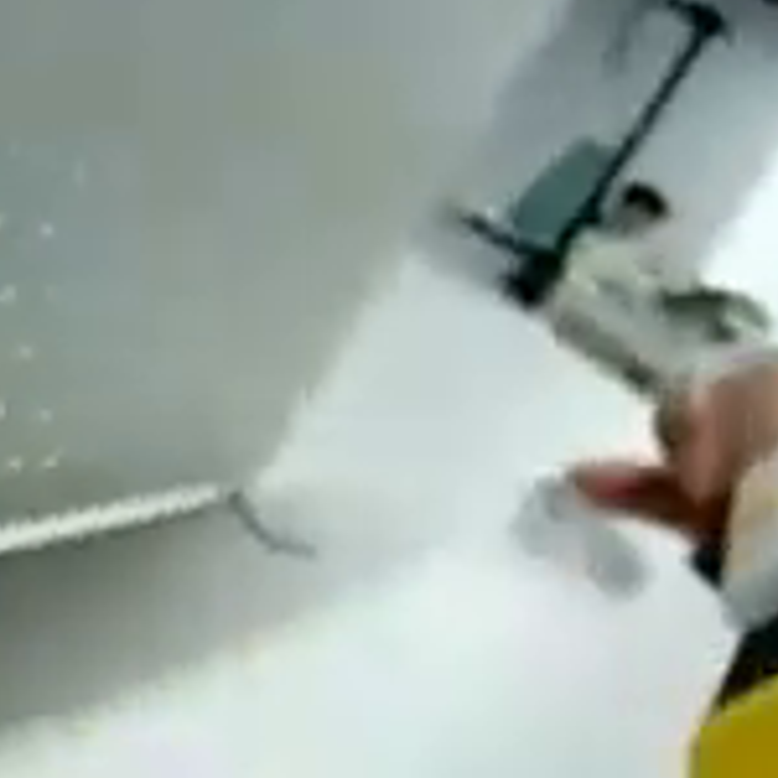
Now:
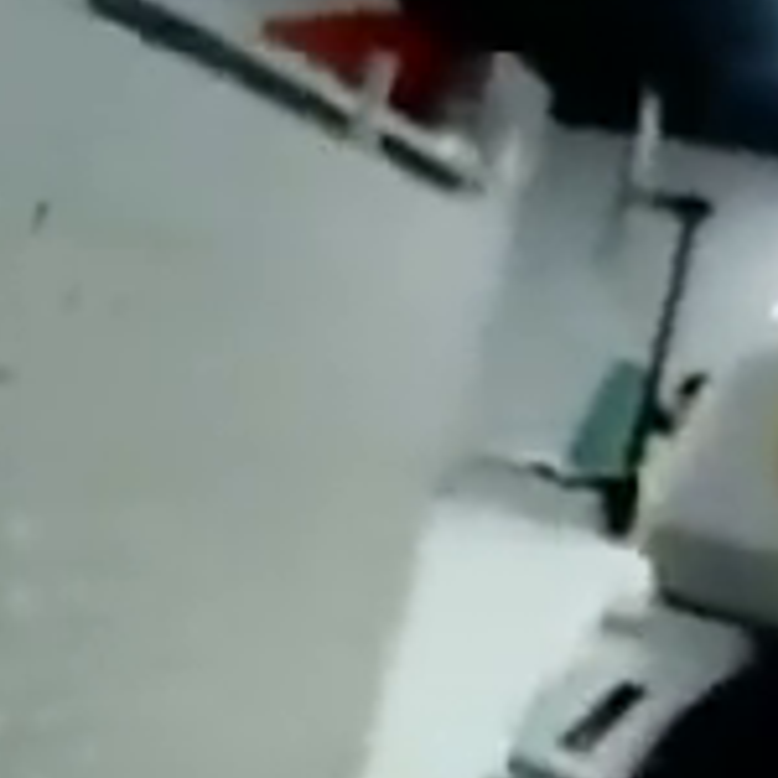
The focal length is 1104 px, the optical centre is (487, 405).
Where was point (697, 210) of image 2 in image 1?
[710, 30]
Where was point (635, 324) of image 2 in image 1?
[615, 112]
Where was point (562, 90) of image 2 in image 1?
out of view
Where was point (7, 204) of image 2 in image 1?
out of view
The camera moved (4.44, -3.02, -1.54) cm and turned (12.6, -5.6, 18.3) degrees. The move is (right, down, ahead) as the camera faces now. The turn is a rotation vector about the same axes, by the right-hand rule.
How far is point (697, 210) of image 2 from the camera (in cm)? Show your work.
Same point in image 1: (710, 30)
Lens distortion: too large to triangulate
Estimated depth: about 231.3 cm
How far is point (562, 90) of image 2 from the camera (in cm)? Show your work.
Same point in image 1: out of view, so can't triangulate
Estimated depth: about 550.9 cm
